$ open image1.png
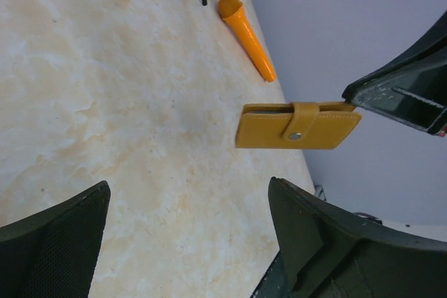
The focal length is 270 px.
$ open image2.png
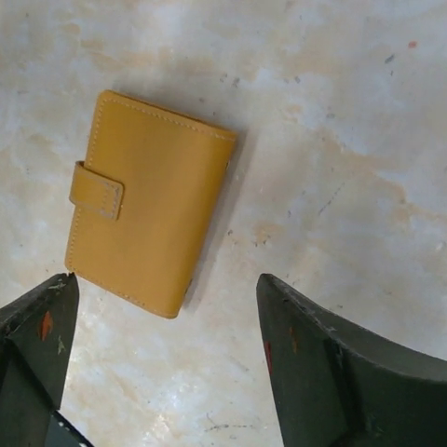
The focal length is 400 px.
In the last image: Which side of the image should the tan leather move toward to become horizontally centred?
Right.
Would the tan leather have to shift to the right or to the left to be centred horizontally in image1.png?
Left.
